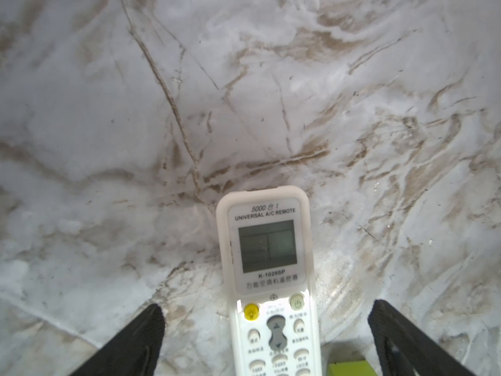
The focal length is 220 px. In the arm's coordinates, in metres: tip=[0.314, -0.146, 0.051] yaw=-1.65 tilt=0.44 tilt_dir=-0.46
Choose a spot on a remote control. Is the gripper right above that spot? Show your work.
Remote control: pixel (264, 247)
Where the gripper would land: (256, 292)
Offset right in the picture: about 0.003 m
Offset up in the picture: about 0.022 m
Picture right, in the arm's axes = (cos(yaw), sin(yaw)) = (cos(-1.65), sin(-1.65)) = (-0.079, -0.997)
Picture up, in the arm's axes = (-sin(yaw), cos(yaw)) = (0.997, -0.079)
Move = offset right * picture right + offset up * picture up = 0.003 * (-0.079, -0.997) + 0.022 * (0.997, -0.079) = (0.022, -0.005) m
Goal = tip + move = (0.314, -0.146) + (0.022, -0.005) = (0.336, -0.151) m
Length of the move = sqrt(0.022^2 + (-0.005)^2) = 0.023 m
Lined up (within 0.02 m)? 0.023 >= 0.02, so no
